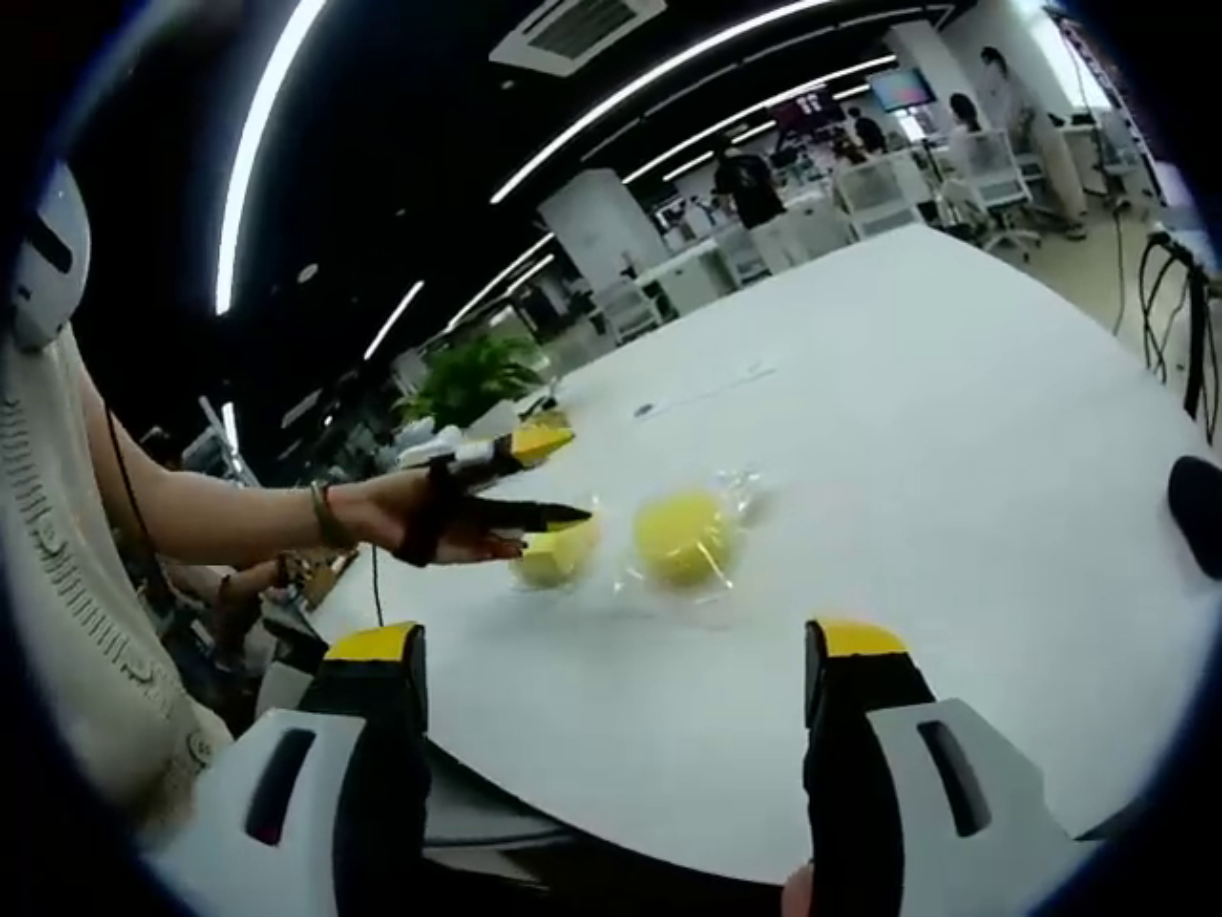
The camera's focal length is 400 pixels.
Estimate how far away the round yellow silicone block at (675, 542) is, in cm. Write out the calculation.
Real size ≈ 8.1 cm
Edge pixels: (643, 558), (728, 519)
Apparent size = √((728 - 643)² + (558 - 519)²) = 94 px
Depth = focal length × real size / apparent size = 400 × 8.1 / 94 = 34.5 cm
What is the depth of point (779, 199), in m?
2.259
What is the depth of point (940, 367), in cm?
31.9
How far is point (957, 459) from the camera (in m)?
0.234
